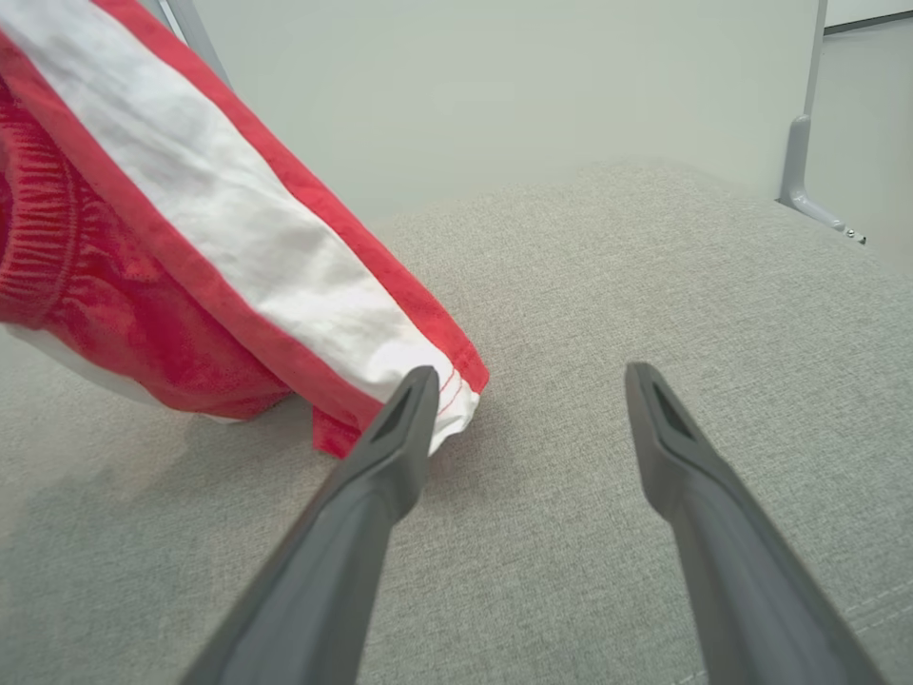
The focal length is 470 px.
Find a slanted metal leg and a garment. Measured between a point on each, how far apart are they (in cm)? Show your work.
Slanted metal leg: at (795, 169), depth ≈ 94.6 cm
Garment: at (153, 244), depth ≈ 15.9 cm
Difference across the image ≈ 77.0 cm
Depth difference = 94.6 - 15.9 = 78.7 cm
Straight-line distance = sqrt(difference across the image^2 + depth difference^2) = sqrt(77.0^2 + 78.7^2) = 110.1 cm
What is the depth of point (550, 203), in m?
0.43
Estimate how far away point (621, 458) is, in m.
0.21
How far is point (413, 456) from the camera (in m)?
0.09
